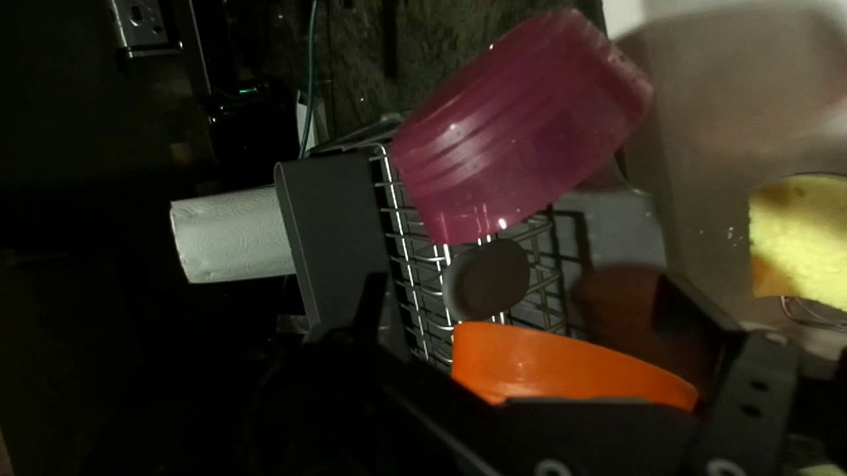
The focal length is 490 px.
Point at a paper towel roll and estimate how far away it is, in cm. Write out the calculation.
Position in the image: (227, 225)
Endpoints: (224, 194), (238, 279)
Span in pixels = √((238 - 224)² + (279 - 194)²) = 86 px
Real span ≈ 13.1 cm
Distance = focal length · real span / span in pixels = 490 · 13.1 / 86 = 74.6 cm
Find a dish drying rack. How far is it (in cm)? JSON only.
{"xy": [421, 258], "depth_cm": 53.9}
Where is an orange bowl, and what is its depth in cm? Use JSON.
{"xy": [513, 361], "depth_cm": 21.6}
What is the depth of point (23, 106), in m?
1.36
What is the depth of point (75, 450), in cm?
76.1
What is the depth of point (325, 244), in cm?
56.4
